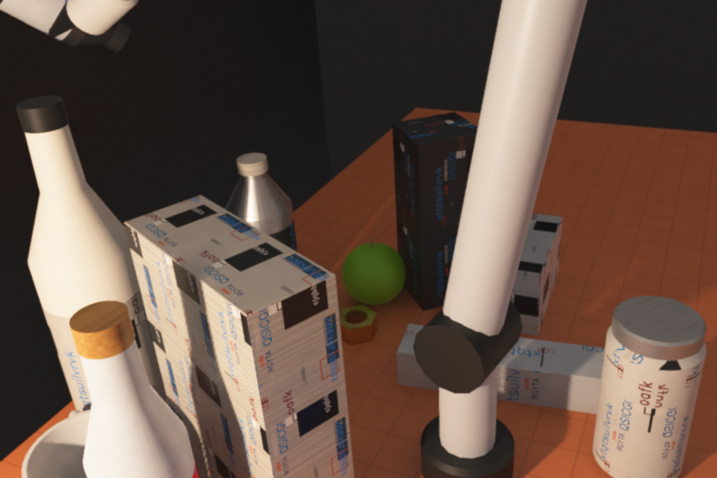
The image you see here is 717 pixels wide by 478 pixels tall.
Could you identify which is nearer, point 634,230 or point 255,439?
point 255,439

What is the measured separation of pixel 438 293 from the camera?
760 millimetres

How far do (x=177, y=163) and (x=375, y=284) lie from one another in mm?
471

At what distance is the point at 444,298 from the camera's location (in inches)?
30.13

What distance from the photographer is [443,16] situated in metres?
2.677

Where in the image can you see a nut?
[358,325]

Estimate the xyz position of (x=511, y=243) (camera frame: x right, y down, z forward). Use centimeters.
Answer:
(9.4, 0.3, 43.5)

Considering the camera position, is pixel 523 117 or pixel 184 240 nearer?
pixel 523 117

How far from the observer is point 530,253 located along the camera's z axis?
0.713 meters

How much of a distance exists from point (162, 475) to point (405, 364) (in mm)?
292

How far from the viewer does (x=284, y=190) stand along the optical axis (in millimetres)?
1376

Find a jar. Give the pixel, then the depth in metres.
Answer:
(648, 388), 0.490 metres

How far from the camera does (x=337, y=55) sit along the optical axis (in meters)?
2.772

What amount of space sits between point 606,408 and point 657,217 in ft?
1.520

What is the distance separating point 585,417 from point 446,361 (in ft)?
0.642

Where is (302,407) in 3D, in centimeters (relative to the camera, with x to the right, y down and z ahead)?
(-3.4, 10.2, 42.9)

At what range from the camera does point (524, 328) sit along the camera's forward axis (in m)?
0.714

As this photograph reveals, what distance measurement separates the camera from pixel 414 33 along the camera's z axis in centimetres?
271.3

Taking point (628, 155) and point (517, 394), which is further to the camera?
point (628, 155)
